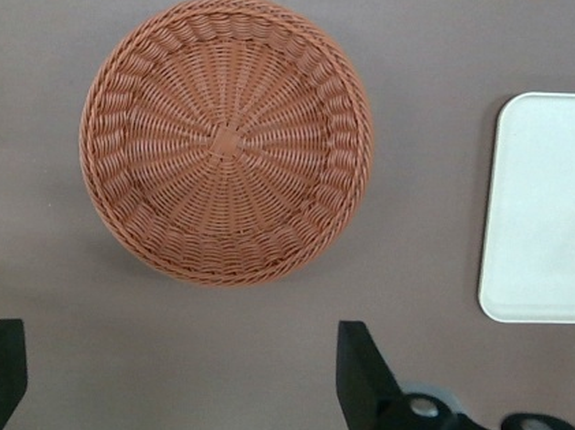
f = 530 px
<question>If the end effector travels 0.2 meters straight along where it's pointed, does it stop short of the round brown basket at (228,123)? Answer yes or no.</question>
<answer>Yes.</answer>
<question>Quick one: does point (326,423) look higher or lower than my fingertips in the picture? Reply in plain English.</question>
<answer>In the picture, point (326,423) appears lower than the fingertips.</answer>
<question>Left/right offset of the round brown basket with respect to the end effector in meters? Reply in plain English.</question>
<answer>Lining my fingers up with the round brown basket takes a sideways move of 0.018 meters to the right.</answer>
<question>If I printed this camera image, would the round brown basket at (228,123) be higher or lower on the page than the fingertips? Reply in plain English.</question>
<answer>The round brown basket at (228,123) is higher in the camera image.</answer>
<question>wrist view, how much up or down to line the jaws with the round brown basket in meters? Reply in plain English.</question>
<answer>In the wrist camera image, the vertical offset of the round brown basket from the gripper's pointing line is 0.022 meters up.</answer>
